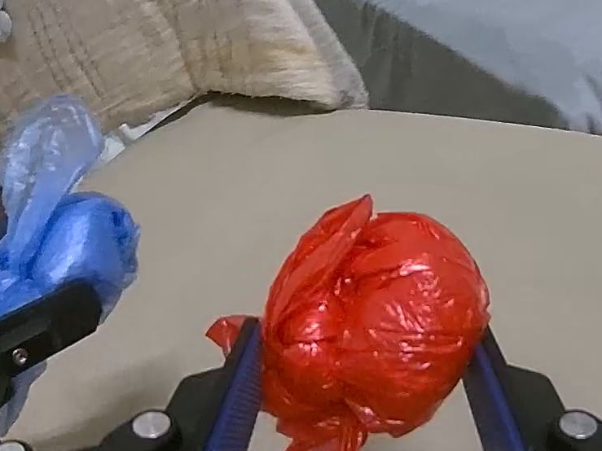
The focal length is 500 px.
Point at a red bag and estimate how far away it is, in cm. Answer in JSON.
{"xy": [376, 320], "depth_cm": 11.0}
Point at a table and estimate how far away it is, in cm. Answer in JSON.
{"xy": [446, 181], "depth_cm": 40.2}
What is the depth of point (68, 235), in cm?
15.1
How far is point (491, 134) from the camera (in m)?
0.438
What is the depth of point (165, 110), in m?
0.592
